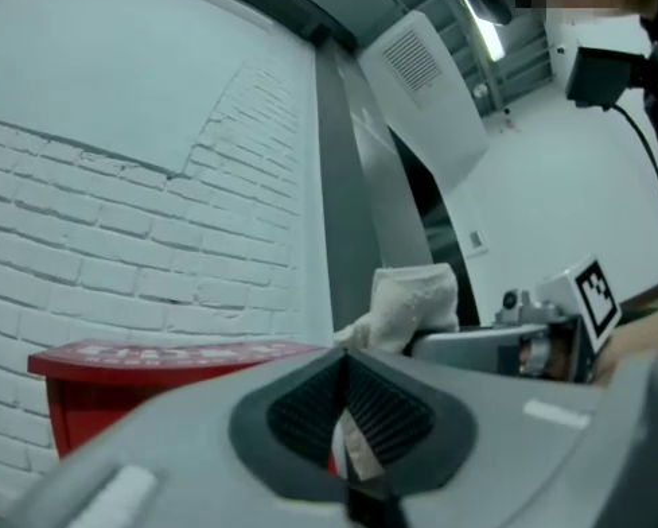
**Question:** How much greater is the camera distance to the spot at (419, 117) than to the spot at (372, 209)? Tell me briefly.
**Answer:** 1320 millimetres.

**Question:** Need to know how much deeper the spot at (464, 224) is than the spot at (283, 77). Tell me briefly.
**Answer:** Roughly 1600 millimetres.

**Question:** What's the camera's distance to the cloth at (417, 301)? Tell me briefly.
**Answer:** Roughly 112 millimetres.

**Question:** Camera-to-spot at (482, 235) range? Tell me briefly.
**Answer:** It's roughly 2283 millimetres from the lens.

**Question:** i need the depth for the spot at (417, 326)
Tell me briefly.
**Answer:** About 119 millimetres.

